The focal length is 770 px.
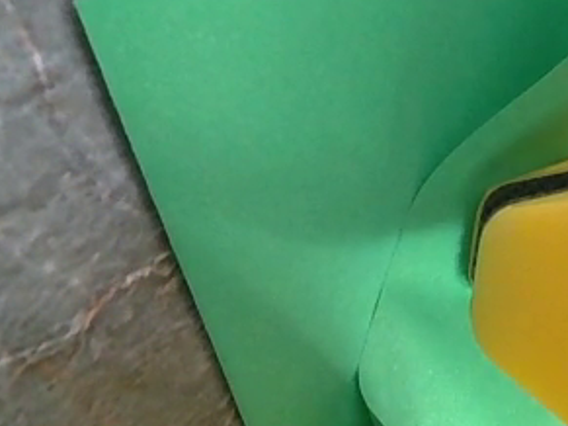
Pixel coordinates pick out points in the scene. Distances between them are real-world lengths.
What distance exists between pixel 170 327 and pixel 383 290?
0.027 m

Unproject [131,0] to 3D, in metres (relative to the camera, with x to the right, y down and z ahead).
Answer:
(-0.013, -0.019, 0.069)

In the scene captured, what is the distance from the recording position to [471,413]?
0.340 feet

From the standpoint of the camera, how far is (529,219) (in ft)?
0.241

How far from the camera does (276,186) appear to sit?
0.262ft

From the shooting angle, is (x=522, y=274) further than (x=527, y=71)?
No

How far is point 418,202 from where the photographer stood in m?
0.092

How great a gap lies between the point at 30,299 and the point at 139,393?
0.015m

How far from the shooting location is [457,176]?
9.6 centimetres

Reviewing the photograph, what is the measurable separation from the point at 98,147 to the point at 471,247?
5.1 cm

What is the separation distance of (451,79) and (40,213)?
0.051 metres

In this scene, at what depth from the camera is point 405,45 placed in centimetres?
8.8

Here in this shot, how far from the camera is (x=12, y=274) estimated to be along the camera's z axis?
2.62 inches

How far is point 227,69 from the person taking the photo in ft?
0.246

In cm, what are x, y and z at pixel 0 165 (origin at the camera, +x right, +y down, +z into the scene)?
(-2.2, -0.4, 6.5)

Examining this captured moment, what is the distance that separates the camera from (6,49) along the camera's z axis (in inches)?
2.51

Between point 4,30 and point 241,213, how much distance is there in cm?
2.7

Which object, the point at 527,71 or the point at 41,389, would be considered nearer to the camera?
the point at 41,389

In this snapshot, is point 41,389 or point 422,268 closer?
point 41,389

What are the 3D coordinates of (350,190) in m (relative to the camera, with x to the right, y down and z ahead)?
(0.008, -0.003, 0.086)

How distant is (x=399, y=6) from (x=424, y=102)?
0.012 meters
